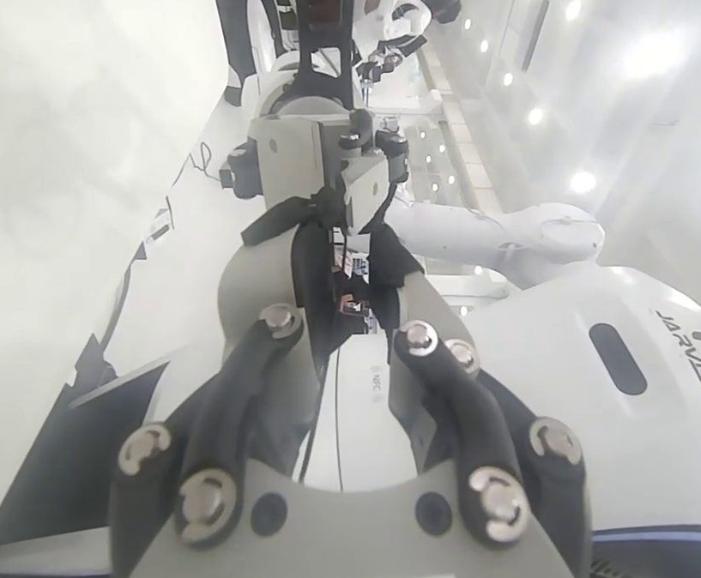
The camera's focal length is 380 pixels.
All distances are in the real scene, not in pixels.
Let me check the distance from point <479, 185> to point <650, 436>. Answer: 567.8 cm
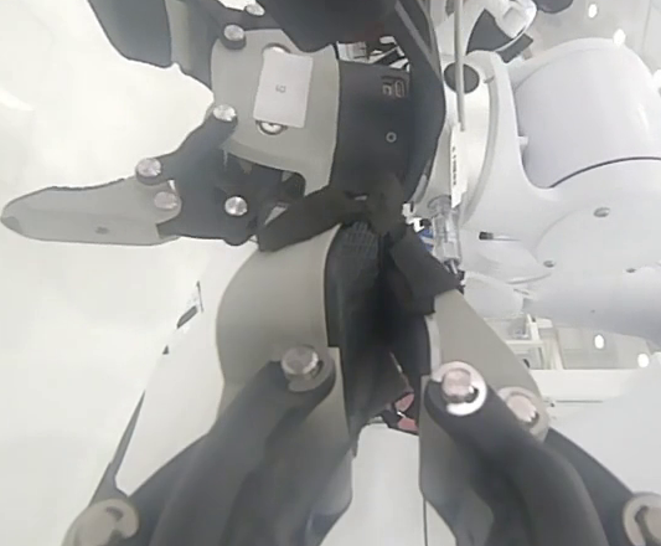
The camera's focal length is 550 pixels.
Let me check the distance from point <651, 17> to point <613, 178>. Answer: 674.1 cm
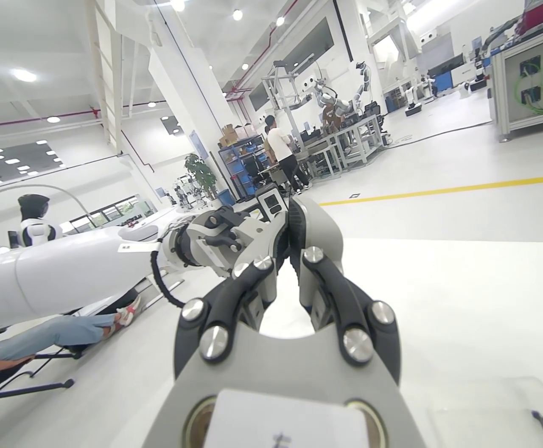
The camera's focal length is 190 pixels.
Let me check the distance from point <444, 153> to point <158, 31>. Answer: 603.1 cm
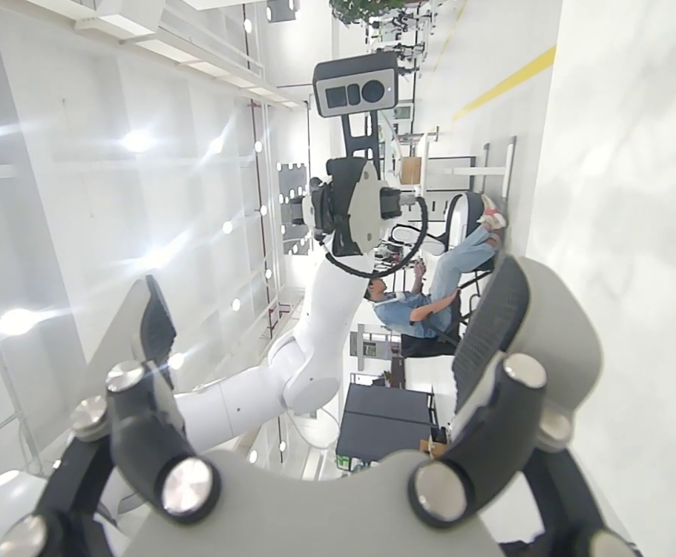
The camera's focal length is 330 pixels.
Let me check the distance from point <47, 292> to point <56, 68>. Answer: 277.0 cm
